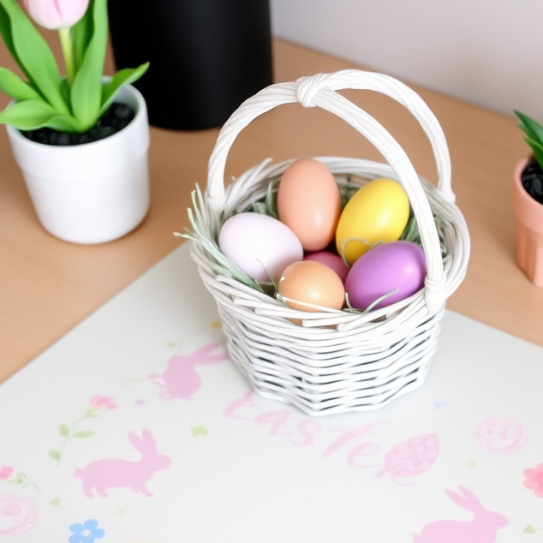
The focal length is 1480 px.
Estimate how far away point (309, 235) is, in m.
0.598
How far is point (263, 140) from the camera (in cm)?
72.1
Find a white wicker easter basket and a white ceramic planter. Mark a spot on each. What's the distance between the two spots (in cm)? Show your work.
White wicker easter basket: pixel (335, 336), depth ≈ 54.6 cm
White ceramic planter: pixel (90, 179), depth ≈ 64.4 cm
Offset in the image plane ≈ 12.7 cm
Depth offset = 64.4 - 54.6 = 9.8 cm
Distance = √(offset in the image plane² + depth offset²) = √(12.7² + 9.8²) = 16.0 cm
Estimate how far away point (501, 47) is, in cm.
71.6
